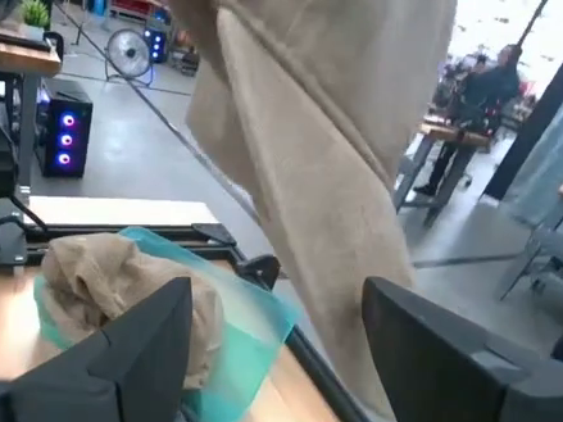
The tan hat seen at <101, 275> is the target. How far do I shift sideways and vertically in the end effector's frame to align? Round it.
To center the tan hat seen at <101, 275> on the tool axis, the gripper moves 13 cm left and 11 cm down.

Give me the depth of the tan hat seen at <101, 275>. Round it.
The photo places the tan hat seen at <101, 275> at a depth of 37 cm.

